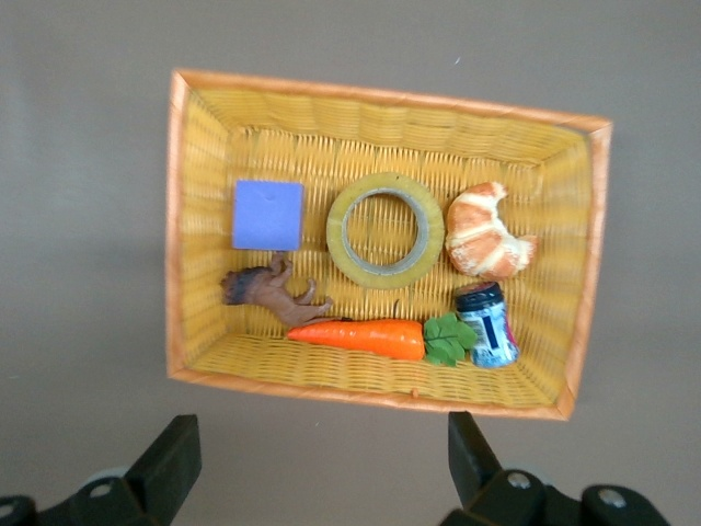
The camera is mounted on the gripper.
[INFO] camera-to-pixel <133, 408> distance: 46.4 cm.
[INFO] true distance pixel <174, 389> to pixel <393, 86>: 39.9 cm.
[INFO] depth reading for pixel <140, 208>: 44.2 cm.
